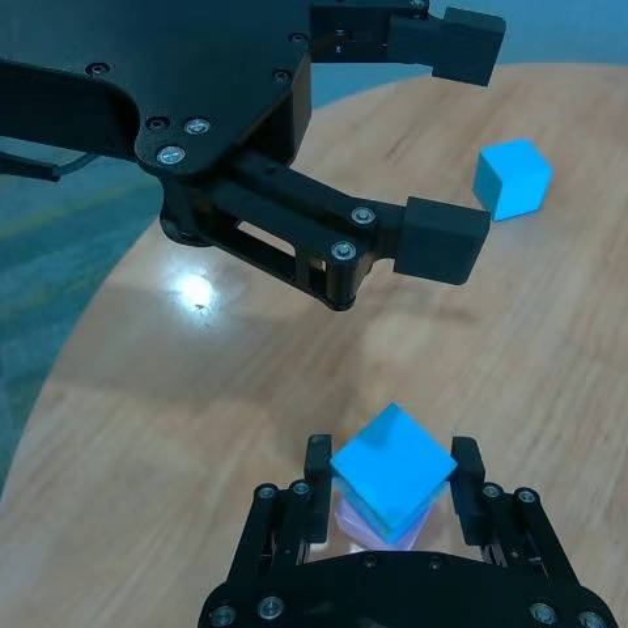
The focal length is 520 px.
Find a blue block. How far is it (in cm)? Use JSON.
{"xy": [514, 175], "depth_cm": 28.3}
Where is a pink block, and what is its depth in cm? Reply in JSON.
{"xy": [346, 520], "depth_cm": 19.6}
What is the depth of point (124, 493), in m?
0.223
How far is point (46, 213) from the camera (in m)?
1.360
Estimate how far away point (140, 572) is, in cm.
20.6
